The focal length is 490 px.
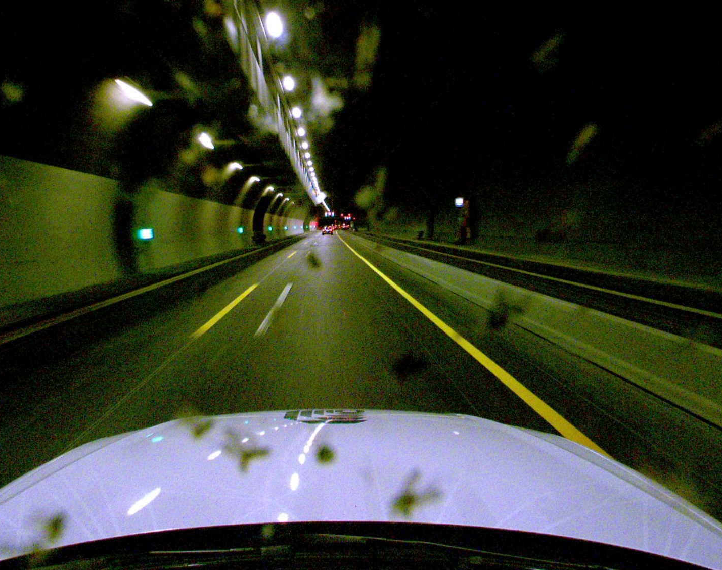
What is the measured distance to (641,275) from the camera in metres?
14.3

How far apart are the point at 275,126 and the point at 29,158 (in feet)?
30.0

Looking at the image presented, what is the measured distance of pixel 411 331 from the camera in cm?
712

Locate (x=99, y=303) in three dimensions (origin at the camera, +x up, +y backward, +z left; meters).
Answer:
(-0.39, -9.77, 5.41)

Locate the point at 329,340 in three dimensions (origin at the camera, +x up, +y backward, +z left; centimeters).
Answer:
(-72, -664, 44)

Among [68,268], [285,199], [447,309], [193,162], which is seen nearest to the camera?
[447,309]

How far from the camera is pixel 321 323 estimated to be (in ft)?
25.4

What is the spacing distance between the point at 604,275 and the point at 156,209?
15445 millimetres

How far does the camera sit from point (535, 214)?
2462 cm

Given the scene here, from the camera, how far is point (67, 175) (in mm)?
11301

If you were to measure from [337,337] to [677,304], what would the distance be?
6.67 meters

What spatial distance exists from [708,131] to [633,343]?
11.1 metres

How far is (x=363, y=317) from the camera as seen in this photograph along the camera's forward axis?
8242 mm

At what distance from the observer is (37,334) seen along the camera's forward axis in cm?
690

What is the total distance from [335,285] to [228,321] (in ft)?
16.2

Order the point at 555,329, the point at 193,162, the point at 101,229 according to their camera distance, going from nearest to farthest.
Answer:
1. the point at 555,329
2. the point at 101,229
3. the point at 193,162

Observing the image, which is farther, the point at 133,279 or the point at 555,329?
the point at 133,279

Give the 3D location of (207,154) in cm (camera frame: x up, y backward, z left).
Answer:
(567, -2074, 684)

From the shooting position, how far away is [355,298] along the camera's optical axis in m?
10.5

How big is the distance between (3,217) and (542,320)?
33.1 ft

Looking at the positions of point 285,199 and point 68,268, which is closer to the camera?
point 68,268

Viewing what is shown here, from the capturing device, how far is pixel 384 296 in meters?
10.6
